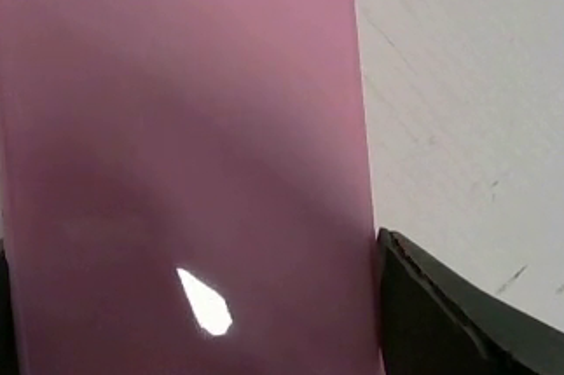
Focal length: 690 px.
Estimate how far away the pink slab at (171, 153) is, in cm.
12.1
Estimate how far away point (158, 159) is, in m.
0.118
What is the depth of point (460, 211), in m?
0.250
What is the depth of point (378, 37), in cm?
22.4
